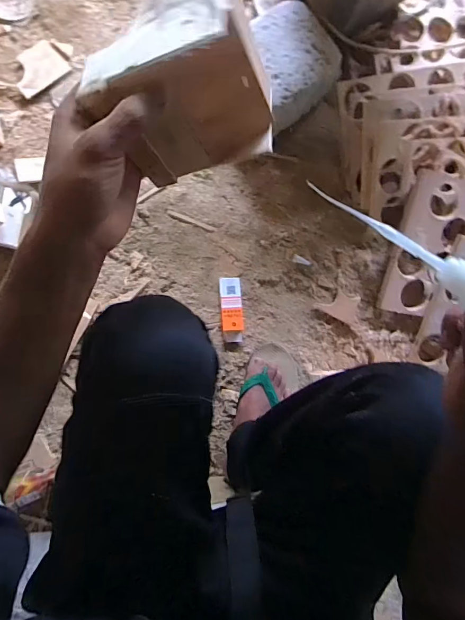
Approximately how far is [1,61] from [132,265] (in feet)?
1.46

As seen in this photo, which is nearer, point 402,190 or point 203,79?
point 203,79

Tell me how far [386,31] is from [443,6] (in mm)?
178

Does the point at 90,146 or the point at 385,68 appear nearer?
the point at 90,146

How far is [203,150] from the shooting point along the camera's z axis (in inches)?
12.23

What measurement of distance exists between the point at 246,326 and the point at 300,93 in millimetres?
441

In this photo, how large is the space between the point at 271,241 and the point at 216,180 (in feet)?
0.54

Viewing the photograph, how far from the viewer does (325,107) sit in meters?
0.81

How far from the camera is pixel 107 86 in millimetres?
256

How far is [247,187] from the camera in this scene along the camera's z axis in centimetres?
81.0

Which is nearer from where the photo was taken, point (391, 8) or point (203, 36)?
point (203, 36)

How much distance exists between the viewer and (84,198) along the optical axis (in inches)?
10.09

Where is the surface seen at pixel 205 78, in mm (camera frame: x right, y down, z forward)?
(-17, -150, 261)

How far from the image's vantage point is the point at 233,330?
30.03 inches

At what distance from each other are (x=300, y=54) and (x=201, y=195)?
0.31 metres

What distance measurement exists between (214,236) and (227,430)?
1.216ft

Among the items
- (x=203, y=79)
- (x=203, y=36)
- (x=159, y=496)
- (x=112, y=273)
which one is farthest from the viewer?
(x=112, y=273)

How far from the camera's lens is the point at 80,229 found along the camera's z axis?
0.27m

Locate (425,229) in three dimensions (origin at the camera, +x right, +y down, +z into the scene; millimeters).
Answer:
(363, -151, 760)

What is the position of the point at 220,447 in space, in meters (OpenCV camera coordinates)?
(-0.023, 0.257, 0.754)

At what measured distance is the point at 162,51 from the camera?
24.2 centimetres

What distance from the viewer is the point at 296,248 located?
0.81m

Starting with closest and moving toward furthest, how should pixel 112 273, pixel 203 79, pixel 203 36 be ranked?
1. pixel 203 36
2. pixel 203 79
3. pixel 112 273
